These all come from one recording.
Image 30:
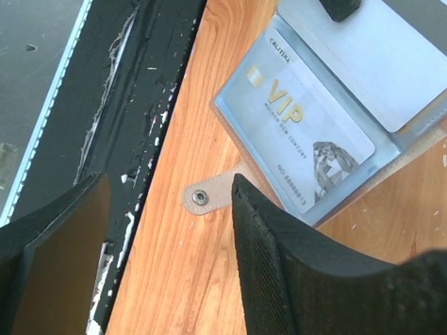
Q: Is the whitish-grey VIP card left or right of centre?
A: right
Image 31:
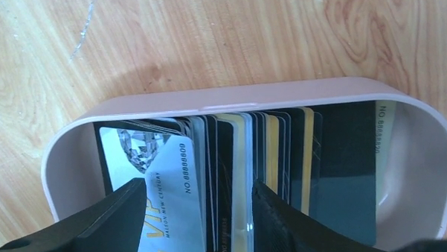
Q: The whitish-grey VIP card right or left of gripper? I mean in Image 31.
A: left
